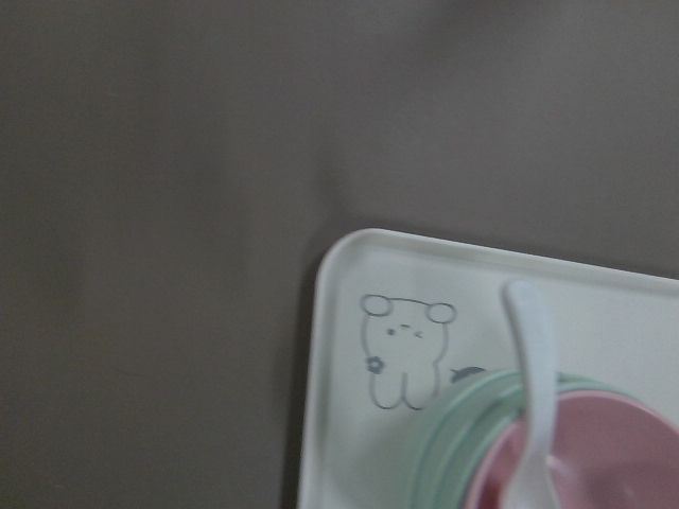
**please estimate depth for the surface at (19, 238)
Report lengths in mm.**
231 millimetres

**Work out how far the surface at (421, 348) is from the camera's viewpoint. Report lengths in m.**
0.288 metres

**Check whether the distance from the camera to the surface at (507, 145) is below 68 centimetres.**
yes

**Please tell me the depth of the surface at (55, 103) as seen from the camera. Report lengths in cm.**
24.0 centimetres

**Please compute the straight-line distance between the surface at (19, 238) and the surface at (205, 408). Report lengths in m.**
0.121 metres

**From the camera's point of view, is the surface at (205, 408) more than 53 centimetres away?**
no

